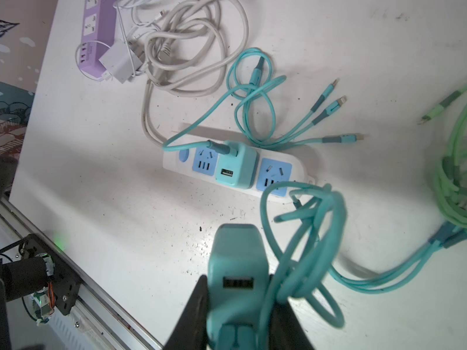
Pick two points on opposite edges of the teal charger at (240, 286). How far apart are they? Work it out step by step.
Actual size ≈ 2.3 cm
Edge pixels: (207, 286), (267, 287)
Size in the image = √((267 − 207)² + (287 − 286)²) = 60 px
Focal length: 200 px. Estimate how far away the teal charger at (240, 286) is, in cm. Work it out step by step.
Distance = focal length × actual size / size in the image = 200 × 2.3 / 60 = 7.7 cm
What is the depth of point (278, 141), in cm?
23.5
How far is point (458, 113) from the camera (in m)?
0.179
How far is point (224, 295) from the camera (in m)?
0.076
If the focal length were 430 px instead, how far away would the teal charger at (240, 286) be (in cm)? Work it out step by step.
Distance = focal length × actual size / size in the image = 430 × 2.3 / 60 = 16.5 cm
